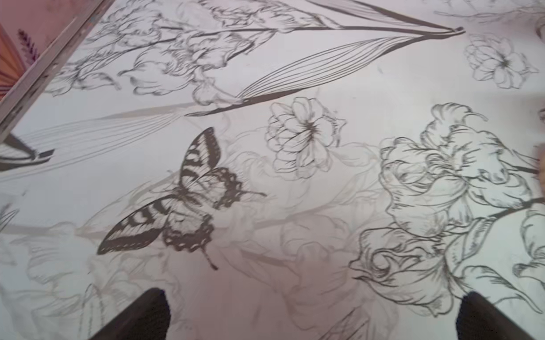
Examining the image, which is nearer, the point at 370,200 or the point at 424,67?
the point at 370,200

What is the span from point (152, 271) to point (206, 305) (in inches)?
1.36

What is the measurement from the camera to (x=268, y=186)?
187 millimetres

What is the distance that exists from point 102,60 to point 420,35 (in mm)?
272

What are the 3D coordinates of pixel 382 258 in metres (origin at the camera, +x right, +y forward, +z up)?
(0.060, 0.157, -0.044)

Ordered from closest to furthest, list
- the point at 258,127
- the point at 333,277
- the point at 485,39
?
the point at 333,277 < the point at 258,127 < the point at 485,39

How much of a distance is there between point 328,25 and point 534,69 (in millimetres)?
176

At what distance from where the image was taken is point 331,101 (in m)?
0.21

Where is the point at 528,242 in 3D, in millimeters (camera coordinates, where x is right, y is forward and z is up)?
(141, 150, -38)

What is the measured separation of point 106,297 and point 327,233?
114 millimetres

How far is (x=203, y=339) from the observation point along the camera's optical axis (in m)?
0.15

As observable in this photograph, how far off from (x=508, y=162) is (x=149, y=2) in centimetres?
33.6

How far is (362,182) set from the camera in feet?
0.59

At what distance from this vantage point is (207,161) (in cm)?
20.0

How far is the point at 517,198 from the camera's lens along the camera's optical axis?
0.528ft

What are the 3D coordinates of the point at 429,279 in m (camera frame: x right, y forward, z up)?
(0.082, 0.149, -0.053)

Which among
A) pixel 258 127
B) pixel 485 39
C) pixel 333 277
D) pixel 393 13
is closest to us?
pixel 333 277

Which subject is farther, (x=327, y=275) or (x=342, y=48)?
(x=342, y=48)

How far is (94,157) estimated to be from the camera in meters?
0.21

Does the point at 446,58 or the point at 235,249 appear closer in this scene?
the point at 235,249

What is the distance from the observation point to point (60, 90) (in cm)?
24.7

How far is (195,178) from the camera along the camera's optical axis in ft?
0.64

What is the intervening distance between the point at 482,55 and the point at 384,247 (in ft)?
0.60
